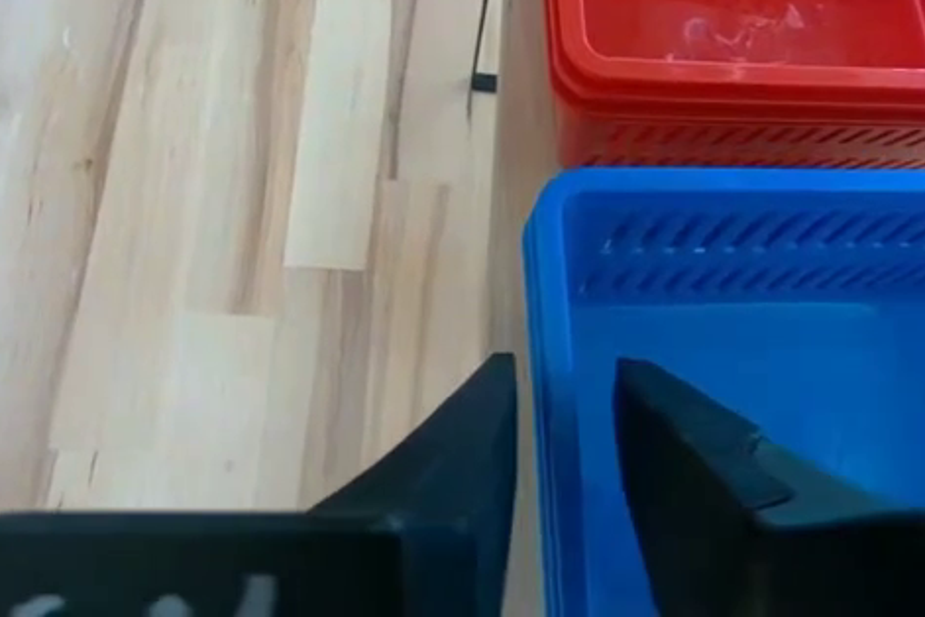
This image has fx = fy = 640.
The distance from the fingertips to the top blue basket at x=831, y=362 is 4.0in.
